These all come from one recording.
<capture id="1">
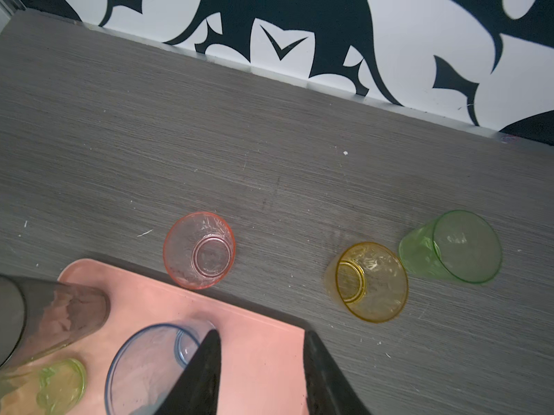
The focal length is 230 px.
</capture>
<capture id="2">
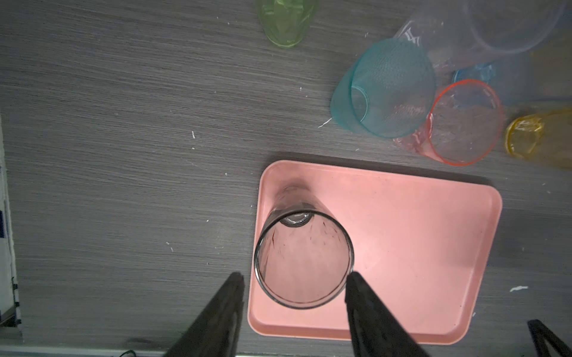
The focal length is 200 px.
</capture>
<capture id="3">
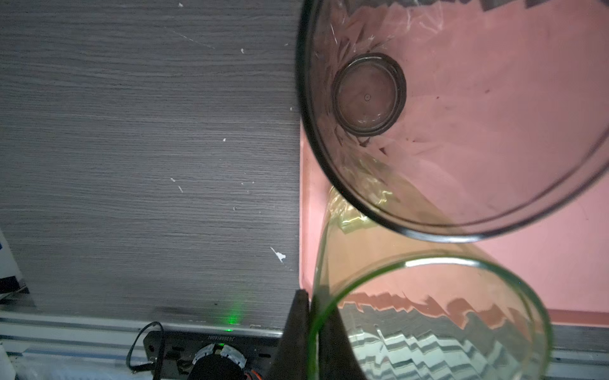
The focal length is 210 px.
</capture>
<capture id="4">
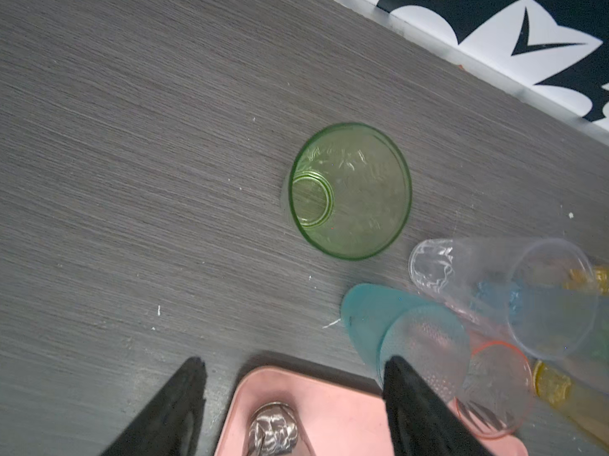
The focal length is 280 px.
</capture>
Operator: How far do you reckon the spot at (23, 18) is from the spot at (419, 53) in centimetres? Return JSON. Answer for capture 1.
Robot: {"result_cm": 74.8}
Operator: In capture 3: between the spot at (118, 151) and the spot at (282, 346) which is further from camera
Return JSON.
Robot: {"result": "spot at (118, 151)"}
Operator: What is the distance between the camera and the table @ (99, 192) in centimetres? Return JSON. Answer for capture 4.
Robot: {"result_cm": 27.1}
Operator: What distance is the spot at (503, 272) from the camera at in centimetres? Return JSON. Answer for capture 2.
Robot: {"result_cm": 34.9}
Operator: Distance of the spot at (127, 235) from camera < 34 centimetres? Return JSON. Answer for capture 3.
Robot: {"result": true}
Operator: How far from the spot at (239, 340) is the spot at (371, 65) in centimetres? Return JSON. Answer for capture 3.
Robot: {"result_cm": 32.5}
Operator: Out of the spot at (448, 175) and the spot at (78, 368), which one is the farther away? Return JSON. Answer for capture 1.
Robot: {"result": "spot at (448, 175)"}
